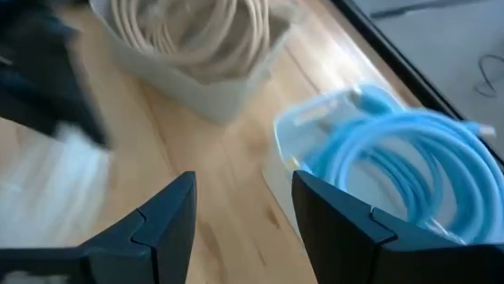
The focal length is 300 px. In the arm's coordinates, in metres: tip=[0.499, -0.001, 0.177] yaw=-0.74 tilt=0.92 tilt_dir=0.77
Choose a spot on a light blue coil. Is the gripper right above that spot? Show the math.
Light blue coil: pixel (458, 157)
Going straight down, the gripper lands at: (217, 267)
Offset right in the image ≈ 0.189 m
Offset up in the image ≈ 0.071 m
Image right, in the arm's axes = (cos(yaw), sin(yaw)) = (cos(-0.74), sin(-0.74)) = (0.738, -0.674)
Image up, in the arm's axes = (-sin(yaw), cos(yaw)) = (0.674, 0.738)
Move = offset right × image right + offset up × image up = 0.189 × (0.738, -0.674) + 0.071 × (0.674, 0.738) = (0.187, -0.075) m
Target = tip + move = (0.499, -0.001) + (0.187, -0.075) = (0.686, -0.076) m
Length of the move = √(0.187² + (-0.075)²) = 0.201 m
Lined up (within 0.02 m)? 0.201 ≥ 0.02, so no
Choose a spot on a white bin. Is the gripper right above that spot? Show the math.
White bin: pixel (216, 98)
Going straight down, the gripper lands at: (217, 267)
Offset right in the image ≈ -0.006 m
Offset up in the image ≈ 0.157 m
Image right, in the arm's axes = (cos(yaw), sin(yaw)) = (cos(-0.74), sin(-0.74)) = (0.738, -0.674)
Image up, in the arm's axes = (-sin(yaw), cos(yaw)) = (0.674, 0.738)
Move = offset right × image right + offset up × image up = -0.006 × (0.738, -0.674) + 0.157 × (0.674, 0.738) = (0.101, 0.120) m
Target = tip + move = (0.499, -0.001) + (0.101, 0.120) = (0.600, 0.119) m
Length of the move = √(0.101² + 0.120²) = 0.157 m
Lined up (within 0.02 m)? 0.157 ≥ 0.02, so no
